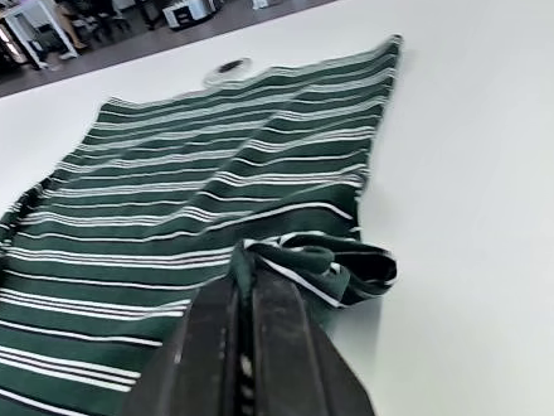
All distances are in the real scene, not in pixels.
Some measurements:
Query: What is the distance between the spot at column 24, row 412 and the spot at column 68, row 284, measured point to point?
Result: ~8.0 cm
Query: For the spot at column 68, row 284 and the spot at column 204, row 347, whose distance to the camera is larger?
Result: The spot at column 68, row 284
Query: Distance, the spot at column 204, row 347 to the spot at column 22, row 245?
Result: ~28.6 cm
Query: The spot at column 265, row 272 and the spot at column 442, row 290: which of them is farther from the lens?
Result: The spot at column 442, row 290
